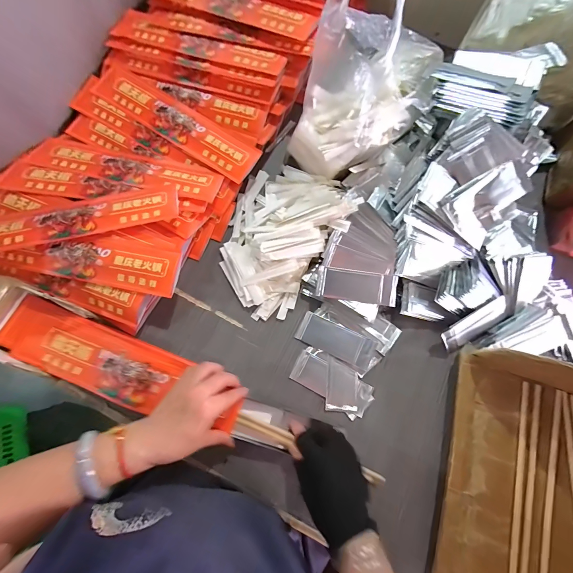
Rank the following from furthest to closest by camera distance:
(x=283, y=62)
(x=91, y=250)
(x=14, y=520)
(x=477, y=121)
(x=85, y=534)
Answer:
1. (x=283, y=62)
2. (x=91, y=250)
3. (x=477, y=121)
4. (x=14, y=520)
5. (x=85, y=534)

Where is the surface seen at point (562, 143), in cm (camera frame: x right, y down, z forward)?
(53.6, -27.7, 53.8)

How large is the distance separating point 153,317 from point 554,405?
2.078 ft

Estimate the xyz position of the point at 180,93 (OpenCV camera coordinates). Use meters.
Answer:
(-0.195, -0.355, 0.510)

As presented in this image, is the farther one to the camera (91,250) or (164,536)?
(91,250)

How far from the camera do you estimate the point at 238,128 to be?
0.50 metres

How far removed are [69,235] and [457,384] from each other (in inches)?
24.82

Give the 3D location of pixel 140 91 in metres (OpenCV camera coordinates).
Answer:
(-0.267, -0.357, 0.508)

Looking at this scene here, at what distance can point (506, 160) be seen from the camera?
1.266 ft

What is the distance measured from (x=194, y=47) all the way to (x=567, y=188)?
703 mm

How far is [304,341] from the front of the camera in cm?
44.6

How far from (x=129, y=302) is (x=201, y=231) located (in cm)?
16.3

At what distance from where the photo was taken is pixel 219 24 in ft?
1.63

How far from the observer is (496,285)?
44.0 cm

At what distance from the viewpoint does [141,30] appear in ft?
1.68

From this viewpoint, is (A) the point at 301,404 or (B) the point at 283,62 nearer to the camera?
(A) the point at 301,404

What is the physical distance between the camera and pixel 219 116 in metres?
0.50

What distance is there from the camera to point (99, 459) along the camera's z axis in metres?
0.28

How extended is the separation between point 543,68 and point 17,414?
177.9 cm

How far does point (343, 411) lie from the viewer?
1.368 feet

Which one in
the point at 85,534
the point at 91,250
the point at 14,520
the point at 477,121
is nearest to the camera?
the point at 85,534

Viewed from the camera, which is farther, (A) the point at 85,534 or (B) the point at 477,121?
(B) the point at 477,121

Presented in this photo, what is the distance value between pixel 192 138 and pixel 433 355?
553 millimetres
